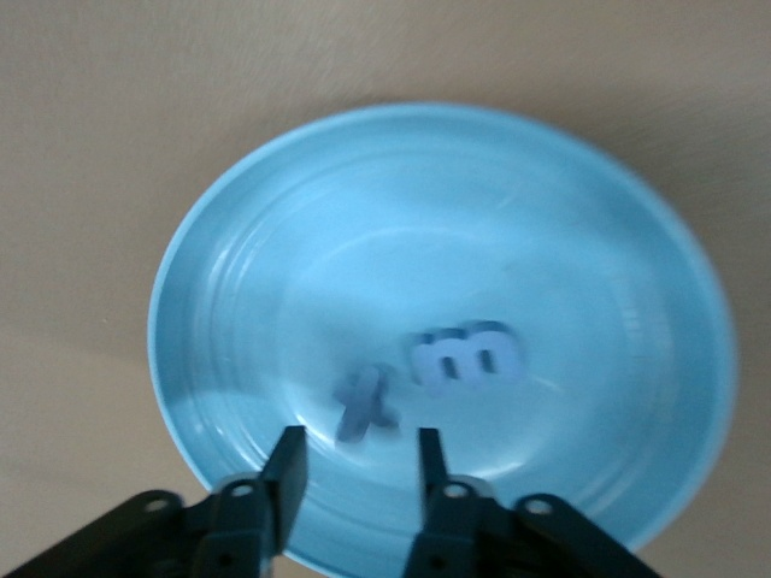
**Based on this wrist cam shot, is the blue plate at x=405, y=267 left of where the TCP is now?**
No

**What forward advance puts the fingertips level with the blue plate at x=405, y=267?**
Roughly 11 millimeters

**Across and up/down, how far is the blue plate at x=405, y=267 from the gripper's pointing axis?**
Right 16 millimeters / up 71 millimeters

